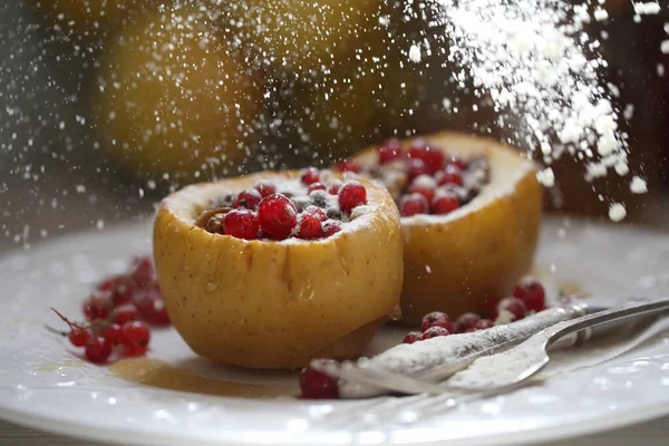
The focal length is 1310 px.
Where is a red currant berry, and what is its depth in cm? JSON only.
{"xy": [277, 215], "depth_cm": 38.2}
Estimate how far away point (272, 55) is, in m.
0.469
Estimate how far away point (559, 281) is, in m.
0.495
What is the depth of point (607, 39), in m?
0.486
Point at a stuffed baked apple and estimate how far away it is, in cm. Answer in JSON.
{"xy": [279, 267], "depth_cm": 37.7}
